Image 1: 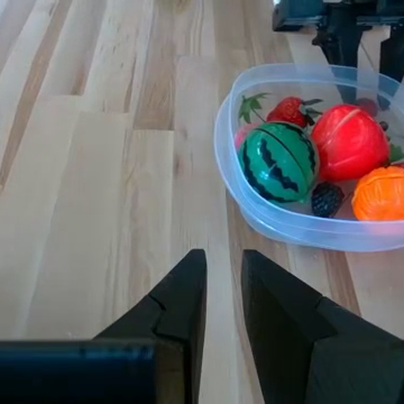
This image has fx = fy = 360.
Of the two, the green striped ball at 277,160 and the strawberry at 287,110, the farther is the strawberry.
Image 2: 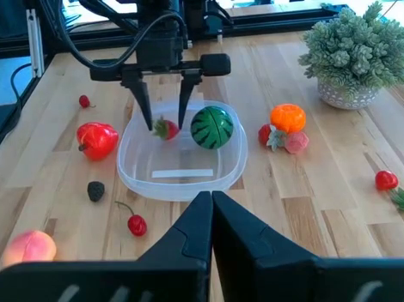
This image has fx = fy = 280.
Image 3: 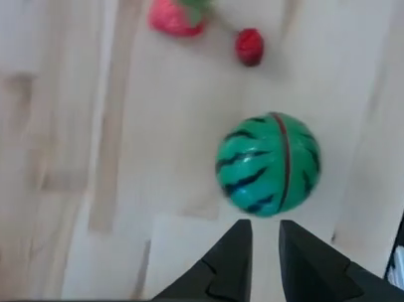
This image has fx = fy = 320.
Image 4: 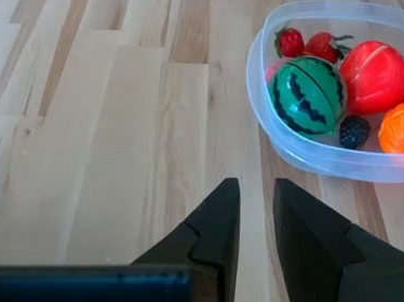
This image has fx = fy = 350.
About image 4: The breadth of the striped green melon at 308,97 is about 0.048 m.
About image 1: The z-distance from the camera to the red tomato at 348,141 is 0.254 m.
